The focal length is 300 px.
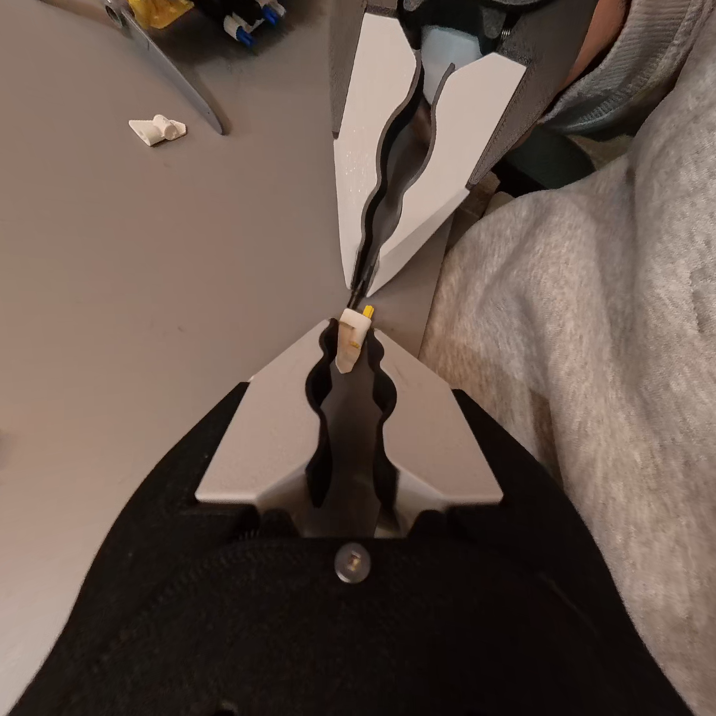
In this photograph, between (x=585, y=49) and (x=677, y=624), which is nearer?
(x=677, y=624)

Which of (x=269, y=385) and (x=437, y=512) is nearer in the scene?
(x=437, y=512)

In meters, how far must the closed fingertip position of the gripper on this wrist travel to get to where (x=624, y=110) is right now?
0.246

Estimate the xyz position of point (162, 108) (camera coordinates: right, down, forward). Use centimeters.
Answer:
(-10.0, -12.8, 15.4)

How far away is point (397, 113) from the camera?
119 mm

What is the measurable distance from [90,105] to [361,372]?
183 millimetres

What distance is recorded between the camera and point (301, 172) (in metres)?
0.169

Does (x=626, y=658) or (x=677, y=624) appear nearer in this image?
(x=626, y=658)

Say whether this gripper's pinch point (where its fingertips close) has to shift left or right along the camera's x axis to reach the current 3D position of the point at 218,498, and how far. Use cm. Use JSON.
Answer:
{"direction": "left", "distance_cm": 3.0}

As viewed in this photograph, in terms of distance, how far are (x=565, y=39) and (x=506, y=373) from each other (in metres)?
0.130

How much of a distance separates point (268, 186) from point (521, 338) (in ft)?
0.518

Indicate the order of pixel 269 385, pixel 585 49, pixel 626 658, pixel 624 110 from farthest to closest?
pixel 624 110 → pixel 585 49 → pixel 269 385 → pixel 626 658

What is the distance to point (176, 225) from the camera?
0.142 metres

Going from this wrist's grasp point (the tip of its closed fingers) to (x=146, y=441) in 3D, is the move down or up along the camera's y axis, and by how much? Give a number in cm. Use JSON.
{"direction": "down", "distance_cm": 4.8}

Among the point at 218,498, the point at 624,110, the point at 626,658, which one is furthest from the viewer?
the point at 624,110

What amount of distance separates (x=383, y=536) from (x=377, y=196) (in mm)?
155

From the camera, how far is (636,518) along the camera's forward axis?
0.091 m

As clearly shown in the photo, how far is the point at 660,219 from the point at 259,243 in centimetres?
17.1

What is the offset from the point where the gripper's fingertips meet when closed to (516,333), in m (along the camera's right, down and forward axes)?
(0.085, 0.001, 0.009)

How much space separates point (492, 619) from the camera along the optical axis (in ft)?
0.144

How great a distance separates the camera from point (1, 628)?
9.6 cm

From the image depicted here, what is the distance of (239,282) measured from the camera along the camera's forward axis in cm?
14.5

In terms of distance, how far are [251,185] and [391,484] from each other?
16.2cm

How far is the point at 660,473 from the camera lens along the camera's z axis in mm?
99

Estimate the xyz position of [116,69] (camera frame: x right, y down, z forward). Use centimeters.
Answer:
(-12.2, -14.6, 15.2)

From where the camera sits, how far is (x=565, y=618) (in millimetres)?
44

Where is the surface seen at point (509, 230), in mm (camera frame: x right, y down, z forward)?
(96, -81, 191)
